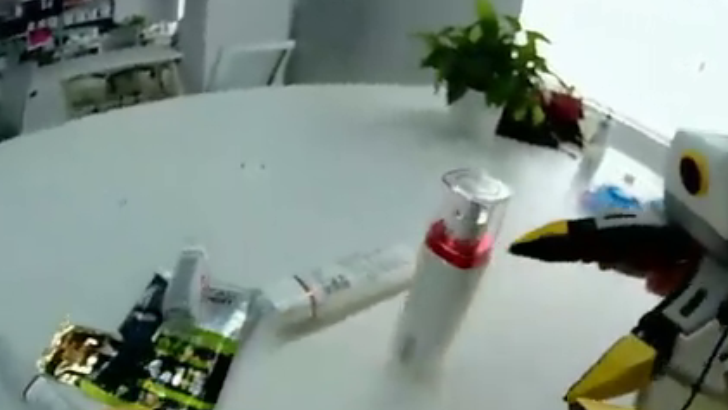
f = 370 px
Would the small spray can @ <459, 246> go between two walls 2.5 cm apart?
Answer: no
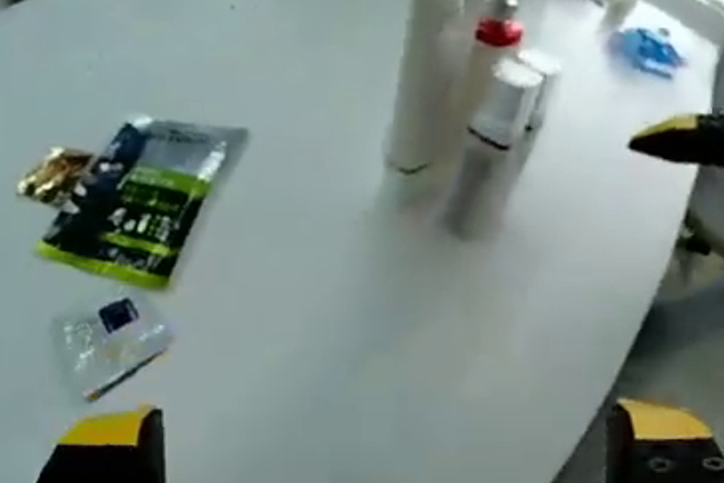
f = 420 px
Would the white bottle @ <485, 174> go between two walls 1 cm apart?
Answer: no
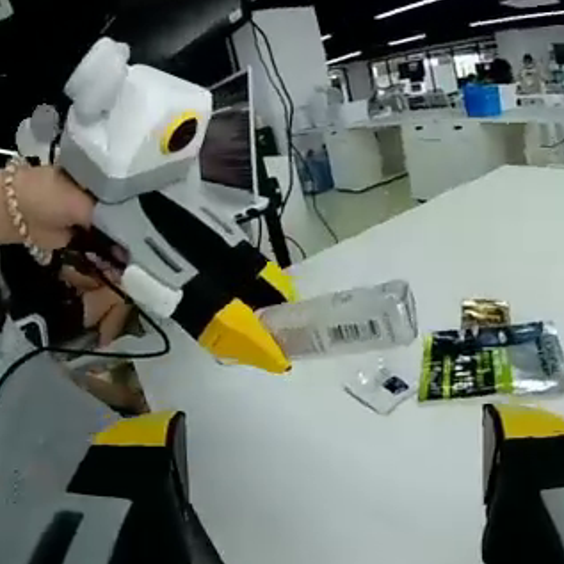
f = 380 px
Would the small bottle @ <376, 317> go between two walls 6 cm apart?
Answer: yes
